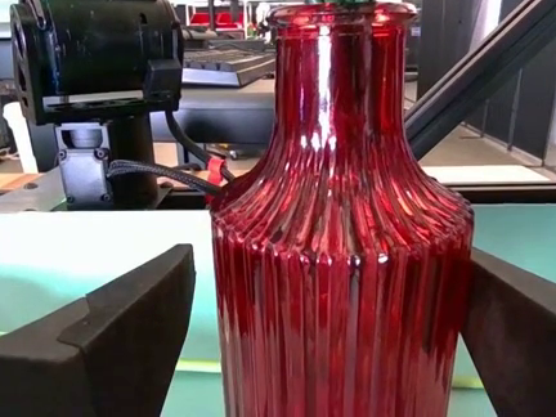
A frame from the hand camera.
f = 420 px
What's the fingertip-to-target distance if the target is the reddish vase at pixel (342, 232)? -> 1.3 in
